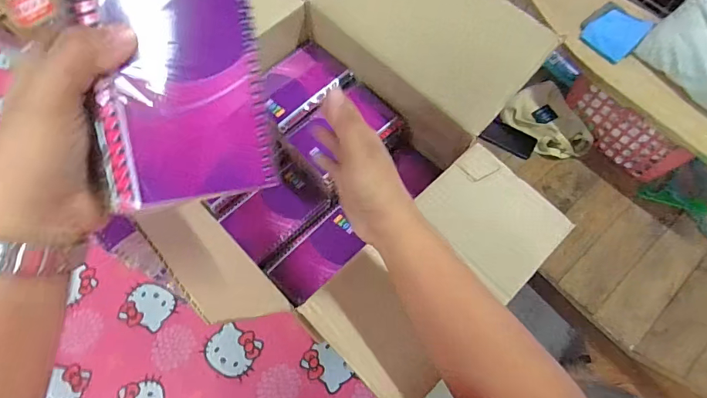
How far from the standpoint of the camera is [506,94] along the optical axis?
48.9 cm

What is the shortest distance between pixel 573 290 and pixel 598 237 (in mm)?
171

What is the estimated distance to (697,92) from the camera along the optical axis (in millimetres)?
988

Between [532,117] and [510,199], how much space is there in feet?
2.761

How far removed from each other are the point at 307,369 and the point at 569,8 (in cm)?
105.4

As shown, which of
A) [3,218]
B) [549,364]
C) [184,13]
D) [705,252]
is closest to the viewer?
[3,218]

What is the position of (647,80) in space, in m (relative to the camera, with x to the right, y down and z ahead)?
(0.696, -0.279, 1.004)

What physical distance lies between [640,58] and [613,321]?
0.636 meters

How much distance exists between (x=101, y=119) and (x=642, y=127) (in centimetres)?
116.6

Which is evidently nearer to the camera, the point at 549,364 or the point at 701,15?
the point at 549,364

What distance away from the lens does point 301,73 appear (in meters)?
0.632

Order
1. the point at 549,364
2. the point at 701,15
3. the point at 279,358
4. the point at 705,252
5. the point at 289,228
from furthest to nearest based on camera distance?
1. the point at 705,252
2. the point at 701,15
3. the point at 279,358
4. the point at 289,228
5. the point at 549,364

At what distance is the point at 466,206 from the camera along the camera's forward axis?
47.4 centimetres

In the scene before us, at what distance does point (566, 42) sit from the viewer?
1092mm

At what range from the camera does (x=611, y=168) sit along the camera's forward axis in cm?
119.0

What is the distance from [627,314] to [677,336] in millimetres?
106

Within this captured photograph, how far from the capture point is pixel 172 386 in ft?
2.175

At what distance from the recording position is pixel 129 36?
220 mm

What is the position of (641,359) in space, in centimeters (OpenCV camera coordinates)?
(66.4, 37.0, 97.7)

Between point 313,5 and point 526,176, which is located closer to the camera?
point 313,5

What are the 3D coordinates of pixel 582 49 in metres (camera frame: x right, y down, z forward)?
(0.577, -0.377, 1.077)

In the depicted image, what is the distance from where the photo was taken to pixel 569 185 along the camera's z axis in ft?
3.754

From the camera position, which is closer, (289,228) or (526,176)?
(289,228)
